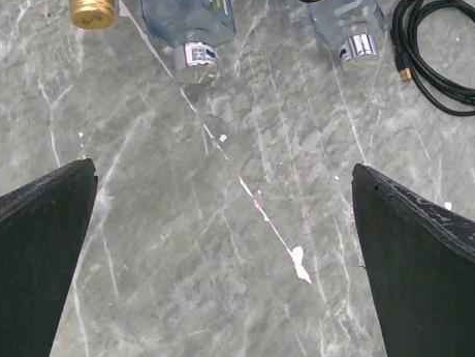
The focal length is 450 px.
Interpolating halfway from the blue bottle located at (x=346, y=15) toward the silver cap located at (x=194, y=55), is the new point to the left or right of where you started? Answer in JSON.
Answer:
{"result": "left"}
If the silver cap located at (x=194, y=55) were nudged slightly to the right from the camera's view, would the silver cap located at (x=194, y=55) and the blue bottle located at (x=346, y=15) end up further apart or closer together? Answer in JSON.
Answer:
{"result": "closer together"}
